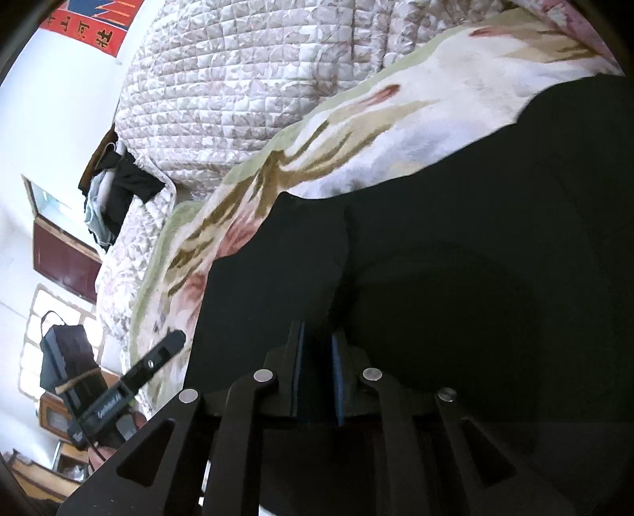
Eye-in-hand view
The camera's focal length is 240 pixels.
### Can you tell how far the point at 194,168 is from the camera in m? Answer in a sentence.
As far as I can tell, the point at 194,168 is 0.513 m from the camera.

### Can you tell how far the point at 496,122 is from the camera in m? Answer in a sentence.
As far as I can tell, the point at 496,122 is 0.107 m from the camera.

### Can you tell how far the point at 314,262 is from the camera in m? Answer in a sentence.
As far as I can tell, the point at 314,262 is 0.157 m from the camera.

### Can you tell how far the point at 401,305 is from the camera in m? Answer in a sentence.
As far as I can tell, the point at 401,305 is 0.112 m from the camera.

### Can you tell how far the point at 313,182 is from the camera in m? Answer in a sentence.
As far as I can tell, the point at 313,182 is 0.238 m from the camera.

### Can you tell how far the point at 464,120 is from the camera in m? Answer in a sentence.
As far as I can tell, the point at 464,120 is 0.127 m from the camera.

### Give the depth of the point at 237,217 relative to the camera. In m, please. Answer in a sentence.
The point at 237,217 is at a depth of 0.336 m.

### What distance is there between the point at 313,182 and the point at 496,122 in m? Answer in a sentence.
The segment joining the point at 313,182 and the point at 496,122 has a length of 0.180 m.

